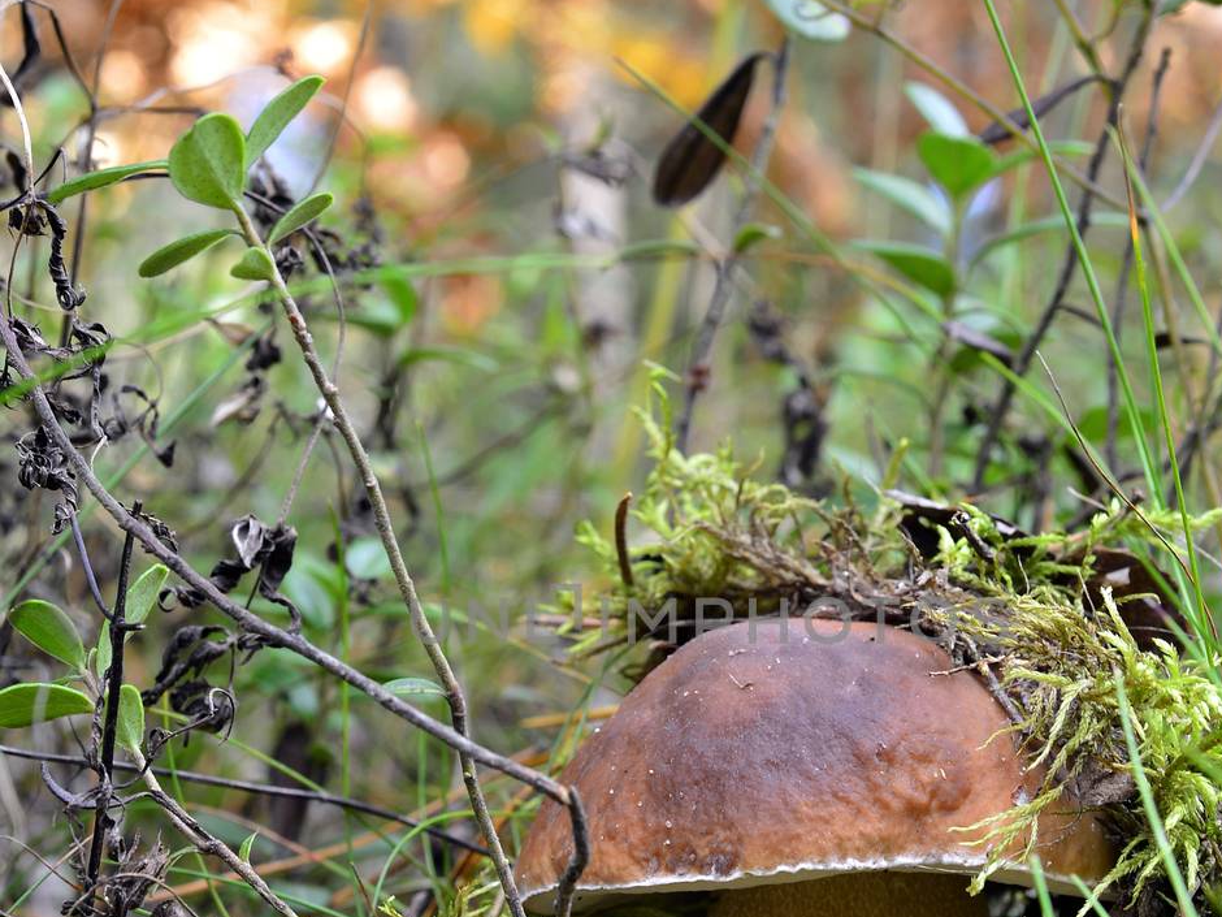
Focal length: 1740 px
Question: depth from camera for the brown mushroom cap
(in cm) A rough figure will do.
Answer: approximately 21 centimeters

Question: How far into the scene is point x=1126, y=562, counting from the camera? (in cm) A rough figure will do.
Answer: approximately 24 centimeters

Question: What is the Euclidean distance between the brown mushroom cap located at x=801, y=770 and point x=1030, y=762? (in cm) A rough figure will do.
Answer: approximately 3 centimeters

